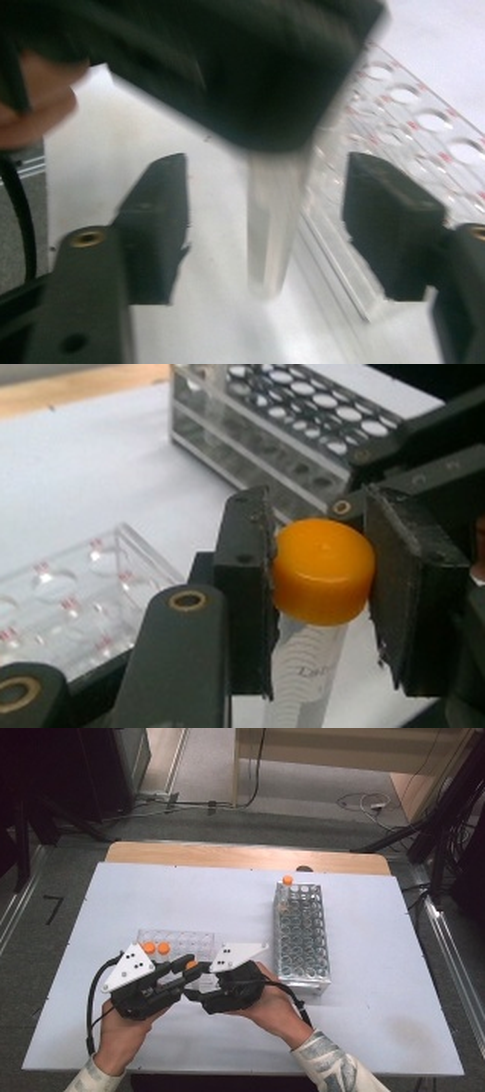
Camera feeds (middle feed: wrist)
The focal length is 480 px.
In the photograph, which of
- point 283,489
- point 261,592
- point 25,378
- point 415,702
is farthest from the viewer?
point 25,378

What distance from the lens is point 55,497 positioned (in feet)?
1.139

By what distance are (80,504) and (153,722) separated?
1.030 ft

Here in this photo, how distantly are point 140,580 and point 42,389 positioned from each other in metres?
0.392

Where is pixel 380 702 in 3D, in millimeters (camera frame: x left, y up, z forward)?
(-73, -82, 252)

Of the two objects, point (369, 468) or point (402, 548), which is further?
point (369, 468)

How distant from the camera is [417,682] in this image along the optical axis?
83 millimetres

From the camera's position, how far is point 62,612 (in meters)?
0.187

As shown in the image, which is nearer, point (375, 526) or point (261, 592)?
point (261, 592)

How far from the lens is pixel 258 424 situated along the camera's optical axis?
32.0 cm

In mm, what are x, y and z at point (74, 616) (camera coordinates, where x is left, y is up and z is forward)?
(63, -27, 186)

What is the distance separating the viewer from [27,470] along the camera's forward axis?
36.5 centimetres

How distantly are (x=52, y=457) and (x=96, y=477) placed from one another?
0.145ft

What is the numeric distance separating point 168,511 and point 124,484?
0.147ft

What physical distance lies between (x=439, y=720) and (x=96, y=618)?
0.134 m

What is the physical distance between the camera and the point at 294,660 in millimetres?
103

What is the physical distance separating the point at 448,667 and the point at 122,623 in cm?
13.3

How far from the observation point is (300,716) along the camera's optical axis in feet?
0.382

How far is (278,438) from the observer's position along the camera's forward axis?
1.018 ft

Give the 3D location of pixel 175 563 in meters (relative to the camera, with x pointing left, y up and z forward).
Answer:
(0.043, -0.011, 0.311)

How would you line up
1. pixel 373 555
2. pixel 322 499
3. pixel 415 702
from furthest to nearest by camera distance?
pixel 322 499 → pixel 415 702 → pixel 373 555

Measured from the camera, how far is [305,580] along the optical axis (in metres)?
0.093
